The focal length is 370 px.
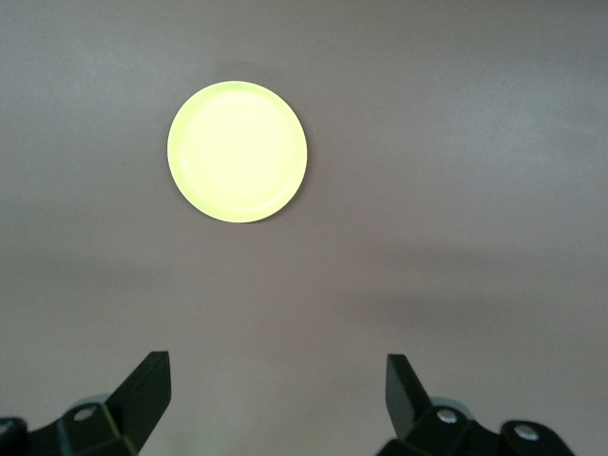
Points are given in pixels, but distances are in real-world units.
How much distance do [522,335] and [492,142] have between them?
0.31 m

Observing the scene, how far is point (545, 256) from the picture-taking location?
21.56 inches

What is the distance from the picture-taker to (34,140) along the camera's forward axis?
0.49 m

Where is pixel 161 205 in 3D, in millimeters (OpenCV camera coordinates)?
(-206, -34, 519)

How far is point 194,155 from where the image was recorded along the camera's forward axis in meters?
0.50

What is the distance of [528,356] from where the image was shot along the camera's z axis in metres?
0.58

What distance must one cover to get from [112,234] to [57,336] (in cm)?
19.0

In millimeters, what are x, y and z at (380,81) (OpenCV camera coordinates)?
(99, -199, 491)

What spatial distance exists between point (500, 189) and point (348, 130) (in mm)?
235

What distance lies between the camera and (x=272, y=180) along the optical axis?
0.51m

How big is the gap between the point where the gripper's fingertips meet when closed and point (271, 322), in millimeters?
406

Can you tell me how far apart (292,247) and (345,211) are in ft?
0.30

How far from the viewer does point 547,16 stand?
478 mm

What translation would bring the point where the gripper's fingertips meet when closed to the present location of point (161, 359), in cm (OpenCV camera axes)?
(-4.5, -0.9, -2.2)

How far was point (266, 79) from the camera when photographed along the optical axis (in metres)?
0.49

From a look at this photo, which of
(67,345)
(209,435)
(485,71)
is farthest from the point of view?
(209,435)

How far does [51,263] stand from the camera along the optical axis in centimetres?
53.2

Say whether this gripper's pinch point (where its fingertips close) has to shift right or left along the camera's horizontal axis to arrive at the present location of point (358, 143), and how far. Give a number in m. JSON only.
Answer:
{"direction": "right", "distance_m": 0.083}

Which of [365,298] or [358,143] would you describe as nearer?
[358,143]

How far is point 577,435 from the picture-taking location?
615mm

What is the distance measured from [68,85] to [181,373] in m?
0.45

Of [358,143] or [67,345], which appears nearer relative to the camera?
[358,143]

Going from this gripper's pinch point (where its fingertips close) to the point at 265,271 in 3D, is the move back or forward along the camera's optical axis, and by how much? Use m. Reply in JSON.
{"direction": "forward", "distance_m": 0.378}

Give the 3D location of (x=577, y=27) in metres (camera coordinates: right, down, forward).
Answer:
(0.357, -0.267, 0.482)

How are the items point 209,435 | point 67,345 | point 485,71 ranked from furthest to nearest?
1. point 209,435
2. point 67,345
3. point 485,71

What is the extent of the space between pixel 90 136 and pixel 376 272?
1.456ft

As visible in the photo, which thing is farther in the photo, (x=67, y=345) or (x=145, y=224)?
(x=67, y=345)
